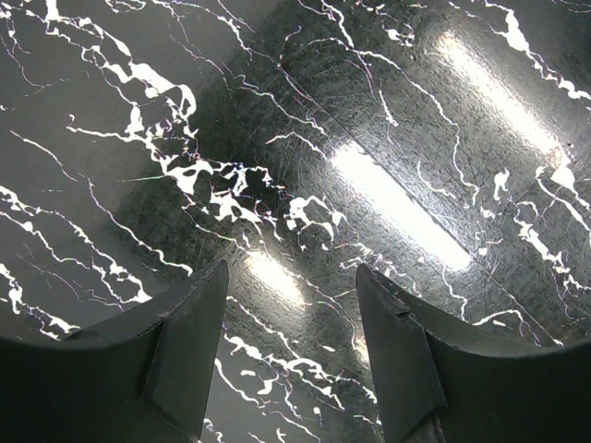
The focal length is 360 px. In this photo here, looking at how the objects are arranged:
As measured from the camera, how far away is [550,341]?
0.977ft

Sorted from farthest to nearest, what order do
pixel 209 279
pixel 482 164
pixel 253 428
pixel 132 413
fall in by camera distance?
pixel 253 428 → pixel 482 164 → pixel 209 279 → pixel 132 413

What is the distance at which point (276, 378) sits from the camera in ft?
0.972

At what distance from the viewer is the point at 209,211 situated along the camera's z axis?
0.264 meters

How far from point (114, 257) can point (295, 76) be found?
187mm

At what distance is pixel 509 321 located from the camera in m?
0.292

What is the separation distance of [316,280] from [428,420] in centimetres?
20.8

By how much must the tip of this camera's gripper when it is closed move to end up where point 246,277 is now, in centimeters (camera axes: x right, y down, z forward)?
(-3.7, 2.1, 12.7)

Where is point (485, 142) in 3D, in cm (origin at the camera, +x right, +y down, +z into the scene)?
(13.7, -6.0, 26.0)

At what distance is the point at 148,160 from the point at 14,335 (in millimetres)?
179

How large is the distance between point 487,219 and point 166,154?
0.795ft

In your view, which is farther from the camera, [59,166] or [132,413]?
[59,166]

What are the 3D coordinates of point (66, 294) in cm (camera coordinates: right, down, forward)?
(-17.8, 5.4, 27.4)

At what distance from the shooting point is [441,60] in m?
0.247

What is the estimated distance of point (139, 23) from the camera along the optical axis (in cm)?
23.5

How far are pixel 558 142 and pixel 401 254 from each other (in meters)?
0.140

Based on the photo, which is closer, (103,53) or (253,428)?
(103,53)

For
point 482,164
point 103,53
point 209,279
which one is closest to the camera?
point 209,279

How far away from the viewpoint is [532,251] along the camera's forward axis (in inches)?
11.01

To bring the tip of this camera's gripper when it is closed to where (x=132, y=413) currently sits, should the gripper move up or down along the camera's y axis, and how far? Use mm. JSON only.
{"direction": "down", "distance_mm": 17}

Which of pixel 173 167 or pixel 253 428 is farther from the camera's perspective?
pixel 253 428

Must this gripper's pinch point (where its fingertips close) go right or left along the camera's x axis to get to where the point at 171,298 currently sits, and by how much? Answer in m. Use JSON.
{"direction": "left", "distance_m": 0.033}

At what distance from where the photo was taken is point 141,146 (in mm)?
252

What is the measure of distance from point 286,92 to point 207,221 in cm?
10.8

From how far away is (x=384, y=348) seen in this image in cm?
10.6

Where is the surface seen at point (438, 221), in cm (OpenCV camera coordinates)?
(10.7, -0.2, 27.2)

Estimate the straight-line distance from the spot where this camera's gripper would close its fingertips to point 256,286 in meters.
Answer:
0.135
